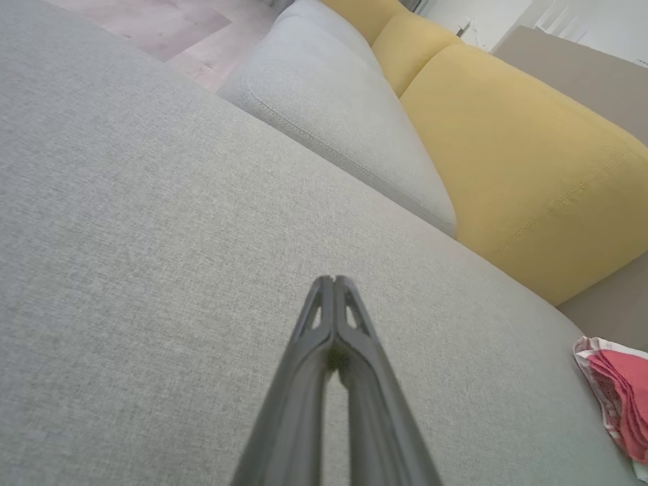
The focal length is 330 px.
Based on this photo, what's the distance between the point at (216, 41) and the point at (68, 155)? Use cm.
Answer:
174.9cm
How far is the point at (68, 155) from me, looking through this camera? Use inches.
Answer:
7.7in
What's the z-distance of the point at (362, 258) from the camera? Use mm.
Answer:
293mm
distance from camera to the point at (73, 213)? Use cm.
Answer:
17.2cm
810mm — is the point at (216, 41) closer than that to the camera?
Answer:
no
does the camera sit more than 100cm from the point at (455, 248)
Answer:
no
